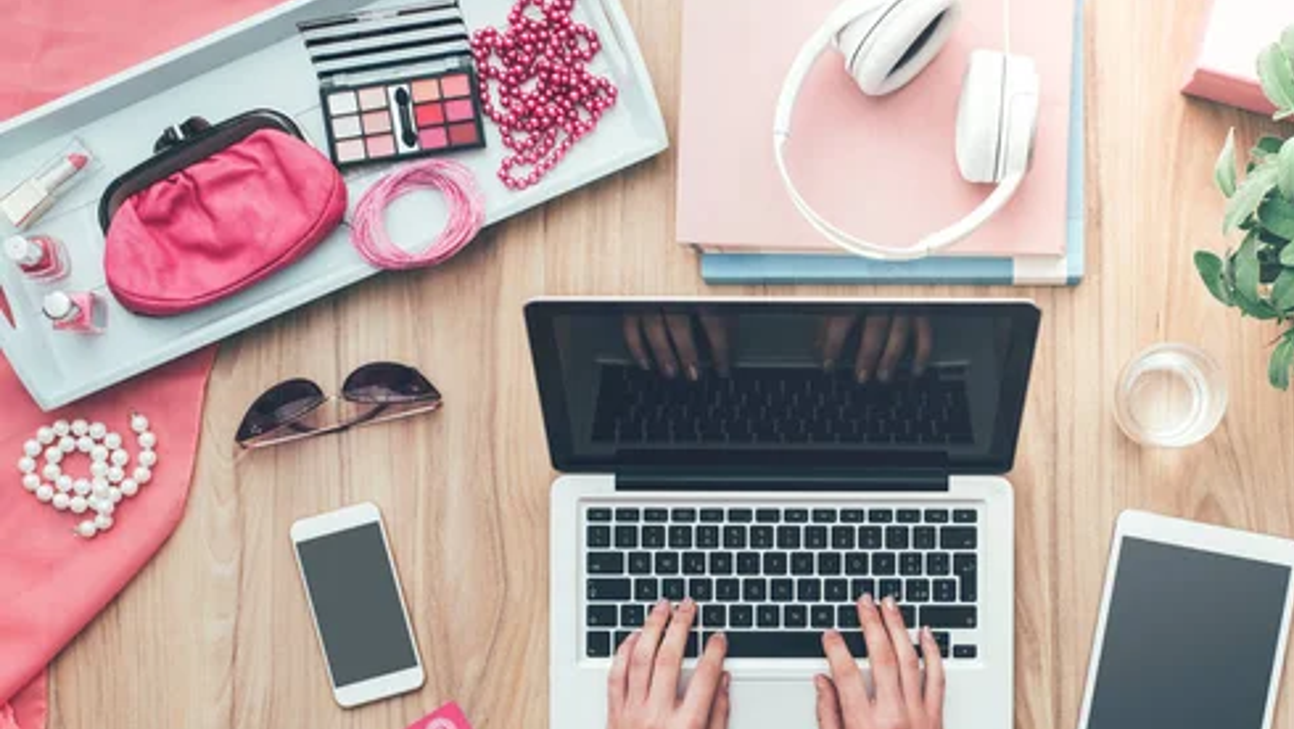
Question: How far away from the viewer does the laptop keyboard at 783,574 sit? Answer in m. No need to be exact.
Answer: roughly 1.11 meters

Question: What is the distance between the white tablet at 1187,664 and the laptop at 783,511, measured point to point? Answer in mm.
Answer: roughly 303 millimeters

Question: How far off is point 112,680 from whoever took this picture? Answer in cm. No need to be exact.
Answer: roughly 113 centimeters

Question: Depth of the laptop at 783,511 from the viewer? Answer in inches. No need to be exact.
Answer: roughly 44 inches

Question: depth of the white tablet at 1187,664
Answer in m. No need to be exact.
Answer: roughly 1.11 meters

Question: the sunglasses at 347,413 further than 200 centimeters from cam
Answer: no

